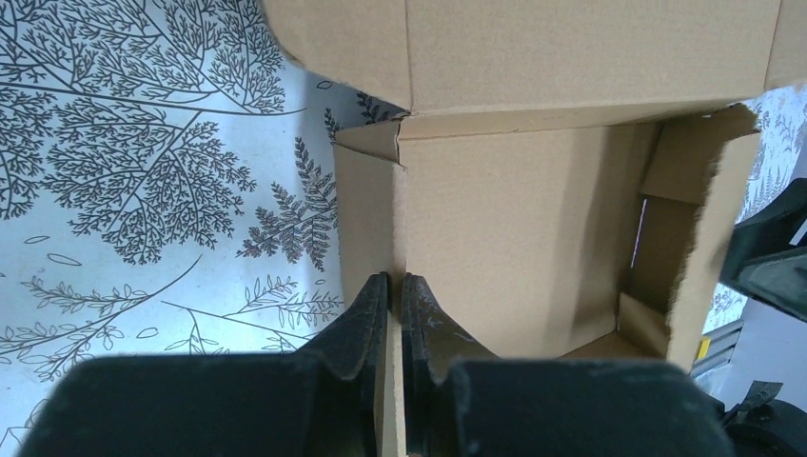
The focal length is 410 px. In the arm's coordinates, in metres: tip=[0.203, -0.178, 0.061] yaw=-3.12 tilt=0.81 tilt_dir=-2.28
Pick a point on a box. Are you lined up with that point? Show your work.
Box: pixel (556, 137)
Going straight down, the gripper lands at: (353, 255)
Offset right in the image ≈ 0.141 m
Offset up in the image ≈ 0.044 m
Image right, in the arm's axes = (cos(yaw), sin(yaw)) = (cos(-3.12), sin(-3.12)) = (-1.000, -0.022)
Image up, in the arm's axes = (-sin(yaw), cos(yaw)) = (0.022, -1.000)
Move = offset right × image right + offset up × image up = 0.141 × (-1.000, -0.022) + 0.044 × (0.022, -1.000) = (-0.140, -0.047) m
Target = tip + move = (0.203, -0.178) + (-0.140, -0.047) = (0.063, -0.225) m
Distance to move = √((-0.140)² + (-0.047)²) = 0.148 m
Lined up (within 0.02 m)? 0.148 ≥ 0.02, so no
